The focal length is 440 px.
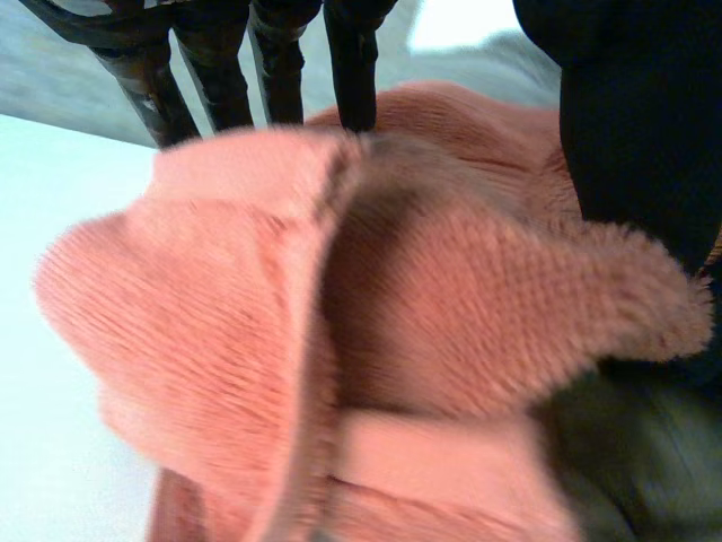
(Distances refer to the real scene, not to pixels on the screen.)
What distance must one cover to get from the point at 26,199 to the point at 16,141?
81 mm

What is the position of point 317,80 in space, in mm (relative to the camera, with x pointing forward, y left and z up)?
(558, 56, 246)

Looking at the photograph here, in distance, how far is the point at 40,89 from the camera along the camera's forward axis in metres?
0.488

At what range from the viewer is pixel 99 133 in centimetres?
52.3

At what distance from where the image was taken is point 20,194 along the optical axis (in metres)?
0.448

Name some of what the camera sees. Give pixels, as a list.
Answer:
- orange cloth (340, 340)

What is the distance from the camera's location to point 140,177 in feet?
1.656

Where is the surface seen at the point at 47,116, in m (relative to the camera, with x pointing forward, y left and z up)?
(0.502, 0.360, 0.181)

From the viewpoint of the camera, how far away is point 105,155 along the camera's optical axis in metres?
0.507

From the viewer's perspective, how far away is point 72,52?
479mm

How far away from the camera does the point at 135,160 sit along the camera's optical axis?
516 millimetres

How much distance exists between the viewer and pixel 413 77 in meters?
0.528

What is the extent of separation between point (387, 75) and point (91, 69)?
0.347 metres
